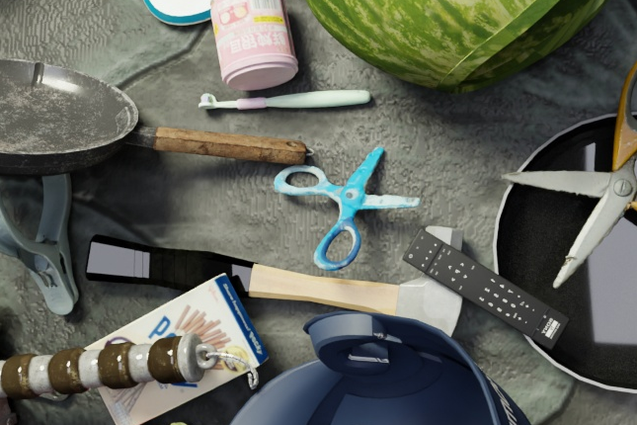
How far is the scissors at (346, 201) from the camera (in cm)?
76.5
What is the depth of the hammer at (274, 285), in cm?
78.0
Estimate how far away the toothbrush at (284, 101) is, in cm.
80.8
